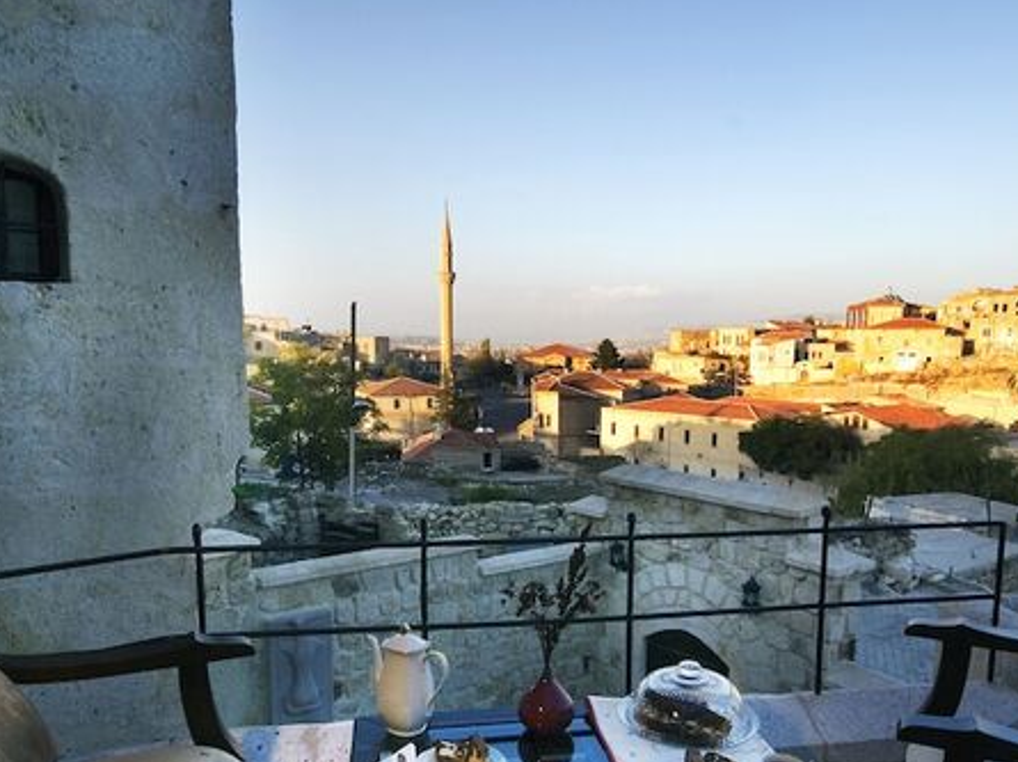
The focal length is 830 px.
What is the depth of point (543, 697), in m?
1.867
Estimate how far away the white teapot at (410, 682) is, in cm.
187.4
